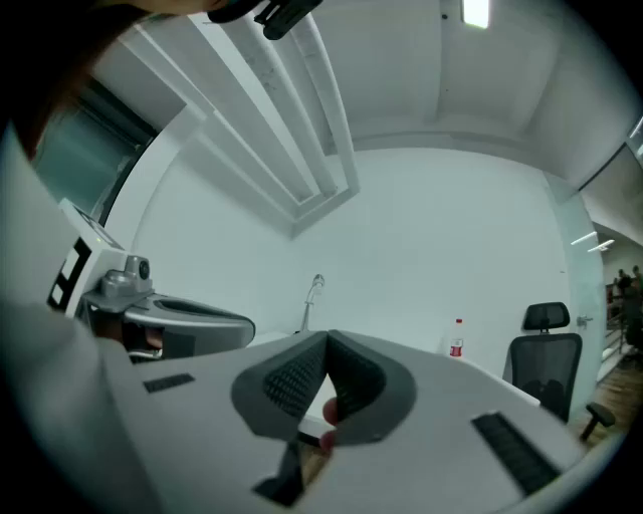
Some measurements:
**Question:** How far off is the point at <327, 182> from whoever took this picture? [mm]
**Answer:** 1069

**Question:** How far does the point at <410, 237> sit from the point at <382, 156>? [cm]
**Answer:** 81.3

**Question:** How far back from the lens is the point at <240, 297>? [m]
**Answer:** 0.758

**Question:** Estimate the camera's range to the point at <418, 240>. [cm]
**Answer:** 88.0

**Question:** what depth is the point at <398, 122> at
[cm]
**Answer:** 137.7

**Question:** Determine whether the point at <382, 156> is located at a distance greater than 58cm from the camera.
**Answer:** Yes

